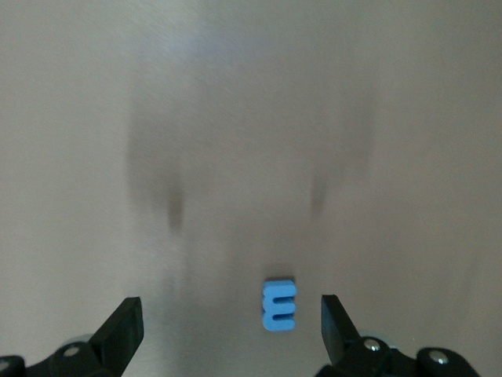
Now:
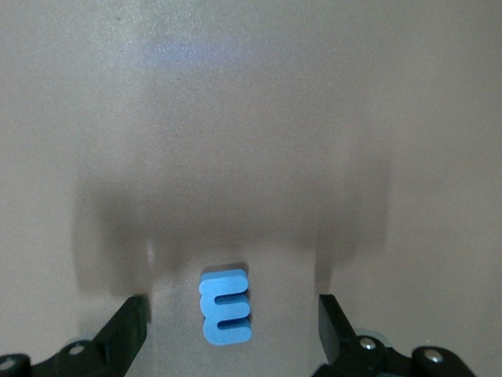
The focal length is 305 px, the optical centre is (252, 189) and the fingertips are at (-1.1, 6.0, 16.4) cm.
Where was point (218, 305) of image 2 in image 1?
[275, 303]
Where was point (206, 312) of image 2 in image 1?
[266, 308]
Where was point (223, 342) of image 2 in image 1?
[275, 329]
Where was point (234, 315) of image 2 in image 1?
[284, 311]
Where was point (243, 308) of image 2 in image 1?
[291, 307]
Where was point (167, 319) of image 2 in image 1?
[235, 309]
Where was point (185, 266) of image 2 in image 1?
[247, 273]
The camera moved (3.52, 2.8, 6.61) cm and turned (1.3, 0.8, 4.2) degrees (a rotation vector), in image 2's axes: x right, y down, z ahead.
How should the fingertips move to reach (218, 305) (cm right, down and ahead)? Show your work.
Match in image 1: (275, 303)
Lens distortion: small
With the camera's turn undone = (275, 303) rotated by (-1.3, -0.8, -4.2) degrees = (280, 309)
Disparity in x = 280 - 218 = 62 px
Pixels from centre = 280 - 252 = 28 px
Depth = (focal length * move right - pixels from centre * move ahead) / disparity = (305 * 3.52 - 28 * 6.61) / 62 = (1073.6 - 185.08) / 62 = 888.52 / 62 = 14.3 cm
Right of the camera = (x - centre x) * depth / focal length = (218 - 252) * 14.3 / 305 = -1.6 cm
Down from the camera = (y - centre y) * depth / focal length = (305 - 189) * 14.3 / 305 = 5.4 cm
From the fingertips = (right, down, depth) - fingertips = (-1.6, 5.4, 14.3) - (-1.1, 6.0, 16.4) = (-0.5, -0.6, -2.1) cm
Between the fingers? yes
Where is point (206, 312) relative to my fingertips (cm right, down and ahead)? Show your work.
Match in image 1: (266, 308)
Lens distortion: small
With the camera's turn undone = (266, 308) rotated by (-1.3, -0.8, -4.2) degrees = (271, 315)
Disparity in x = 271 - 206 = 65 px
Pixels from centre = 271 - 252 = 19 px
Depth = (focal length * move right - pixels from centre * move ahead) / disparity = (305 * 3.52 - 19 * 6.61) / 65 = (1073.6 - 125.59) / 65 = 948.01 / 65 = 14.6 cm
Right of the camera = (x - centre x) * depth / focal length = (206 - 252) * 14.6 / 305 = -2.2 cm
Down from the camera = (y - centre y) * depth / focal length = (312 - 189) * 14.6 / 305 = 5.9 cm
From the fingertips = (right, down, depth) - fingertips = (-2.2, 5.9, 14.6) - (-1.1, 6.0, 16.4) = (-1.1, -0.1, -1.8) cm
Between the fingers? yes
